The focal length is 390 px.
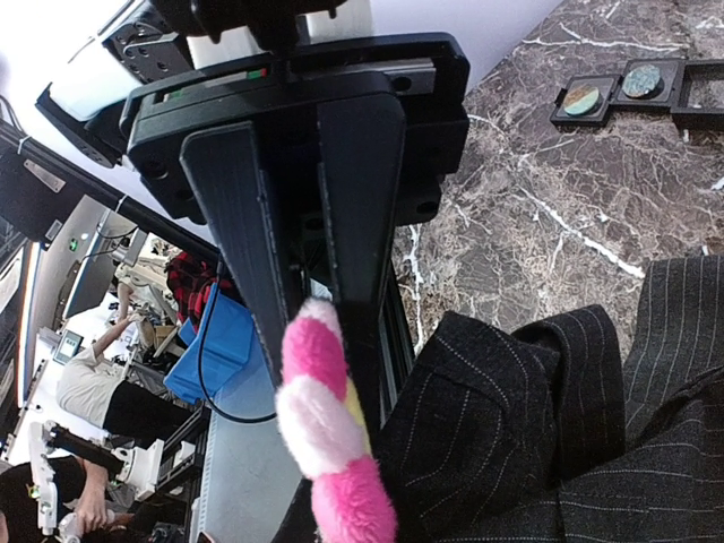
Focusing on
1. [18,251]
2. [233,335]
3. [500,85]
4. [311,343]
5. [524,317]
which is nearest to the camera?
[311,343]

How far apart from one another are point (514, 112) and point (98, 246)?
2.970 ft

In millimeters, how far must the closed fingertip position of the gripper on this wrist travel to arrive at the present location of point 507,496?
47

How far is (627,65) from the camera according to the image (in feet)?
0.94

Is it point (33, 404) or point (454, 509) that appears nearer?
point (454, 509)

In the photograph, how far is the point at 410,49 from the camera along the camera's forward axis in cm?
9.6

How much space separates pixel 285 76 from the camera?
0.09 meters

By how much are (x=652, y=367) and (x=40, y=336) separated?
3937 mm

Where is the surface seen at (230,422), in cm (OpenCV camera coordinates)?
(-22.1, 27.3, 64.5)

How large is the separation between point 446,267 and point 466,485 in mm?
322

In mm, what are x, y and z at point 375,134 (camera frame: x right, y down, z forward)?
(5, -31, 83)

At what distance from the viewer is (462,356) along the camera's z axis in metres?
0.10

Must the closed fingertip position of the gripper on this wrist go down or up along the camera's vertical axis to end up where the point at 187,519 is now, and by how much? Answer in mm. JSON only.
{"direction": "down", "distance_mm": 431}

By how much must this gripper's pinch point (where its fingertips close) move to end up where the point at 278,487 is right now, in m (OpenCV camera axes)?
(-0.093, 0.220, 0.341)

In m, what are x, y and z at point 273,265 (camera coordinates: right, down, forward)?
(-0.017, -0.002, 0.083)

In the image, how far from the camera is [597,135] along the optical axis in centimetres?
30.2

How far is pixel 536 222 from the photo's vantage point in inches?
12.84

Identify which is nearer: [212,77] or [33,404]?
[212,77]

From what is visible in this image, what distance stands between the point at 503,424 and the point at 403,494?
0.03 meters

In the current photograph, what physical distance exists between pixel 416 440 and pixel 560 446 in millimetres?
59

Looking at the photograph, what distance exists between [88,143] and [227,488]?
20.90 inches

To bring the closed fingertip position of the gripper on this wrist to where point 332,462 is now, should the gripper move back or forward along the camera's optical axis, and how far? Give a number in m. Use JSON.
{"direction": "back", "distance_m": 0.039}

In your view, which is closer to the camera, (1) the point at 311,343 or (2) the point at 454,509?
(1) the point at 311,343

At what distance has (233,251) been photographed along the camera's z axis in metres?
0.08

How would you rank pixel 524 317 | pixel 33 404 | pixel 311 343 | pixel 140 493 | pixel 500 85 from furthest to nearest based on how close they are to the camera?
pixel 33 404, pixel 140 493, pixel 500 85, pixel 524 317, pixel 311 343

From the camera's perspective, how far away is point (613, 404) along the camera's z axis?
0.397 feet

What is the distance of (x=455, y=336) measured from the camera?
0.11 meters
